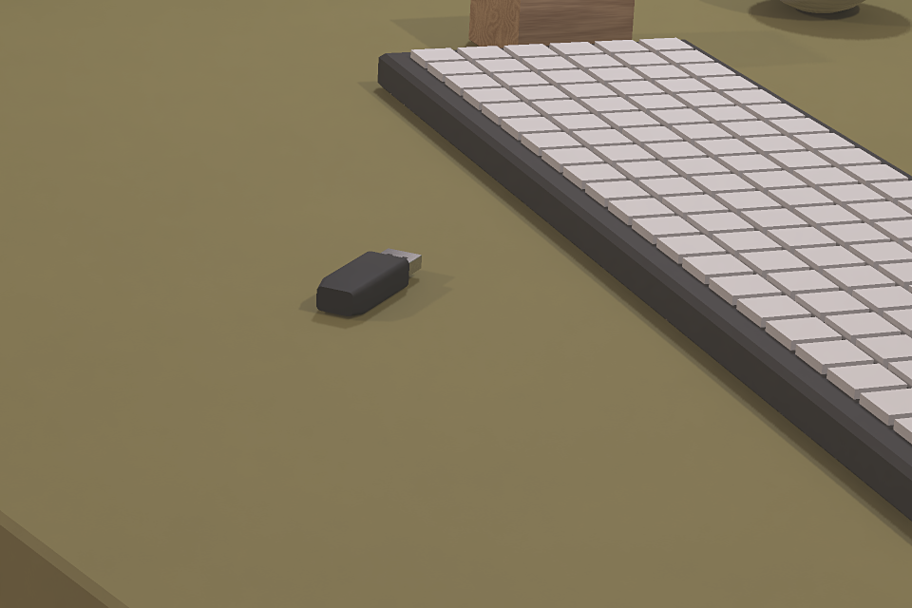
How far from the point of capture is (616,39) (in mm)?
1133

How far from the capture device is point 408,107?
41.68 inches

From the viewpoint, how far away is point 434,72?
105.8 cm

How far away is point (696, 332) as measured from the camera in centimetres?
83.6

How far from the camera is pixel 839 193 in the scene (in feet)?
3.065

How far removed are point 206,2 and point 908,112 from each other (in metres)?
0.305

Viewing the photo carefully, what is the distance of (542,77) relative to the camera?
1059mm

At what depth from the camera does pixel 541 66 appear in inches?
42.03

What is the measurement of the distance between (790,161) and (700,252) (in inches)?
4.27

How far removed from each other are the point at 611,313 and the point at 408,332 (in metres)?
0.067

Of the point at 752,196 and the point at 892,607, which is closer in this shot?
the point at 892,607

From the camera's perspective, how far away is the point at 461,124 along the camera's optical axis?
3.308ft

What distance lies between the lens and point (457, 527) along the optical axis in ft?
2.328

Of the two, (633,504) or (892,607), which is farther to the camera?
(633,504)

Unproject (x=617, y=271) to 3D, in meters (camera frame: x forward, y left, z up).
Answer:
(0.888, -0.050, 0.010)

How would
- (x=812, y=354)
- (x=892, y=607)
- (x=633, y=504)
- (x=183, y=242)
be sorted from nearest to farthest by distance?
(x=892, y=607) → (x=633, y=504) → (x=812, y=354) → (x=183, y=242)

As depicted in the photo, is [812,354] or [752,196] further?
[752,196]

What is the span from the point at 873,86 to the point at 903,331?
0.328 metres

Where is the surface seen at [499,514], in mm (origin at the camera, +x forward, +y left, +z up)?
(719, -11, -53)

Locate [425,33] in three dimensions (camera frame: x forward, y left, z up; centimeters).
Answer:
(117.2, 1.3, 11.2)

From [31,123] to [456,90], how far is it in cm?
15.4

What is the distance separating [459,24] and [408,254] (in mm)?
323

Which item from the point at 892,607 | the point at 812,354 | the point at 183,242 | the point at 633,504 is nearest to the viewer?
the point at 892,607
